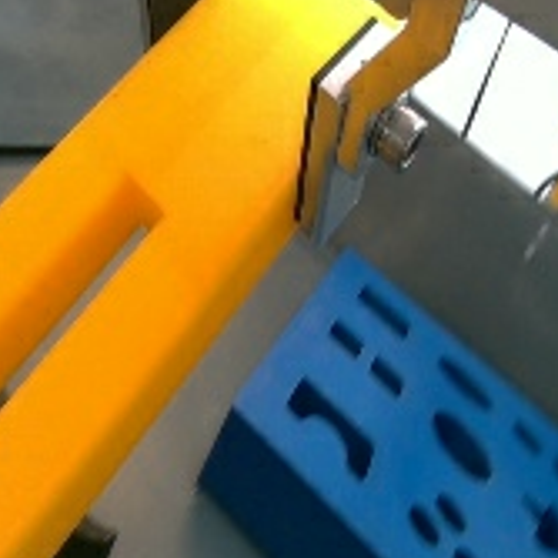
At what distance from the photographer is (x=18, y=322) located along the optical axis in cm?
10.8

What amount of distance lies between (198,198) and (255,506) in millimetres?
201

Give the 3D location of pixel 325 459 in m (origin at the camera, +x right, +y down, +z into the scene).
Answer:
(0.024, 0.071, 0.286)

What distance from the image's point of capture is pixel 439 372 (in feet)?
1.351

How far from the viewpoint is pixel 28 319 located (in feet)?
0.361

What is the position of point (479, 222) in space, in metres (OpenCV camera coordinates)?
(0.191, -0.042, 0.521)

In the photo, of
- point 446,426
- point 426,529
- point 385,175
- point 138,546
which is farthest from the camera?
point 385,175

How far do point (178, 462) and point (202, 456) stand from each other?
0.017 meters

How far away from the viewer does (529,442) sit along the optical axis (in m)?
0.423

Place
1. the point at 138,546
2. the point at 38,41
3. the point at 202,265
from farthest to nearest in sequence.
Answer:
1. the point at 38,41
2. the point at 138,546
3. the point at 202,265

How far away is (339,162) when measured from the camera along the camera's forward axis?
11.0 centimetres

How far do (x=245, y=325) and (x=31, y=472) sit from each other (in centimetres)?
32.2

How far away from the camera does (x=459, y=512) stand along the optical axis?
317 mm

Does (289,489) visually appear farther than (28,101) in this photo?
No

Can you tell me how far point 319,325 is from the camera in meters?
0.367

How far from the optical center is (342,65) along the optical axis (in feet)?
0.329

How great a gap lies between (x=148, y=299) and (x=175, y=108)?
3.7 cm

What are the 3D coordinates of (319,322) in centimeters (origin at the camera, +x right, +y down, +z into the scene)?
(2.7, 2.2, 37.0)

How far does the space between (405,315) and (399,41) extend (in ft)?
1.199

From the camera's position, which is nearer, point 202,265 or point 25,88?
point 202,265

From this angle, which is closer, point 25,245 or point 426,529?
point 25,245

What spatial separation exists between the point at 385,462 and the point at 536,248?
277 mm

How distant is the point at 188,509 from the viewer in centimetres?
28.5
